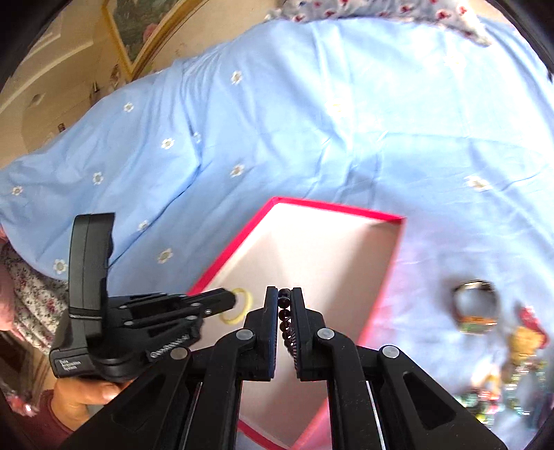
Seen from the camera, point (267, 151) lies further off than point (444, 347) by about 395mm.
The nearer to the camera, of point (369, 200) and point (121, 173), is point (369, 200).
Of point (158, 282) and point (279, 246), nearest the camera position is point (279, 246).
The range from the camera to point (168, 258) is 423mm.
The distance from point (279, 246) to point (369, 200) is 162mm.
